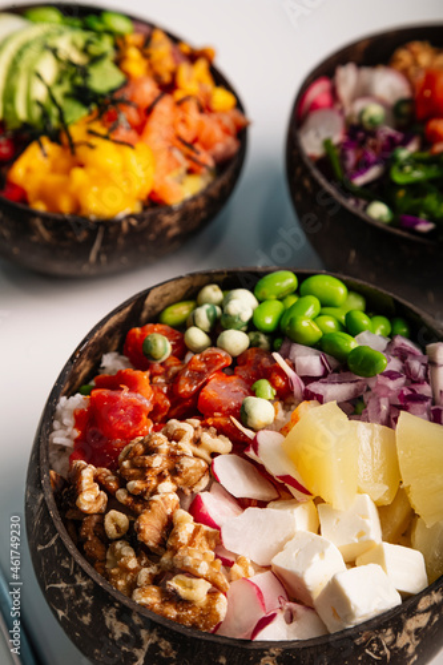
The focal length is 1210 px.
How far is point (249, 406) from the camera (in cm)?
37.9
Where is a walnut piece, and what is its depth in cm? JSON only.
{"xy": [184, 607], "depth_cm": 33.6}
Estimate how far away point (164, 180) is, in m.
0.484
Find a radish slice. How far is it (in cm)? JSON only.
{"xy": [258, 533], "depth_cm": 35.4}
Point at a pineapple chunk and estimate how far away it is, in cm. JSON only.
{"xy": [325, 454], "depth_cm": 35.5}
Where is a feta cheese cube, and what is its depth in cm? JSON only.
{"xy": [355, 597], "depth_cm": 32.9}
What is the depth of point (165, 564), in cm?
34.6
